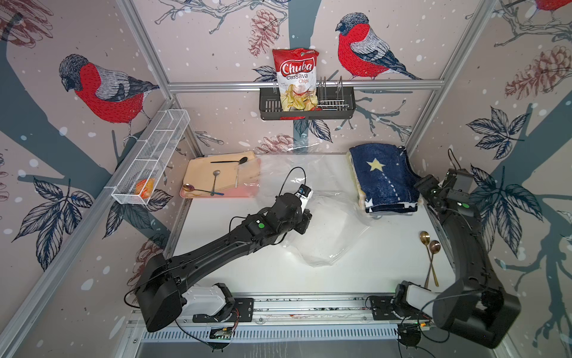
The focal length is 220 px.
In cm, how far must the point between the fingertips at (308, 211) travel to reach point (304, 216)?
10.5
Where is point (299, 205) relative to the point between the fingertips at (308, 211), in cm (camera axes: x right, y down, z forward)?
-4.0, -5.3, -19.4
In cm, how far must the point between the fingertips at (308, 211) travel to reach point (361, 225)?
21.1
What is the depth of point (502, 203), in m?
0.712
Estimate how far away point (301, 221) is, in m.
0.683
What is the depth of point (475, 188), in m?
0.812
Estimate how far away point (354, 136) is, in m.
1.217
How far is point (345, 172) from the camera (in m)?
1.150
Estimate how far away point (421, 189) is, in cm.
72.7
